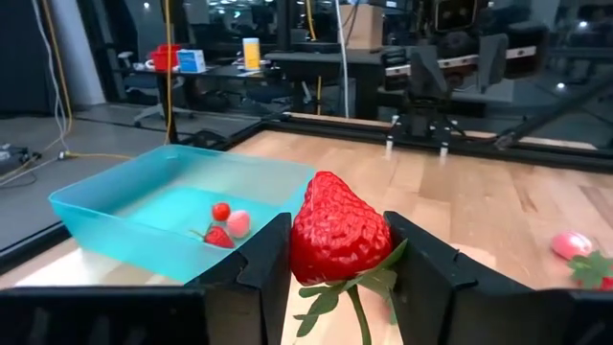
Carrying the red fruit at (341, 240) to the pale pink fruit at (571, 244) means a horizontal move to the right in the frame.
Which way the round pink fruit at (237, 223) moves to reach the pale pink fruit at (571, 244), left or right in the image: right.
